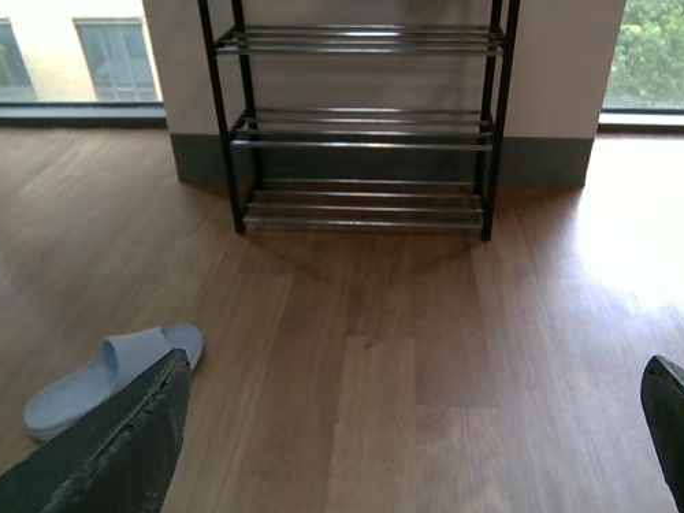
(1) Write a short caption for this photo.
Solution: Room with a wooden floor and metal rack
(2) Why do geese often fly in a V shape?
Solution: Flying in a V helps geese save energy by using the lift from the bird ahead.
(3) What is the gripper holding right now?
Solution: Nothing
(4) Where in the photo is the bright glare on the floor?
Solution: On the right side
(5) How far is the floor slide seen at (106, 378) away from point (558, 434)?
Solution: 614 millimetres
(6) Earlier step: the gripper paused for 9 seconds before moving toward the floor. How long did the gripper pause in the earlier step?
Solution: 9 seconds
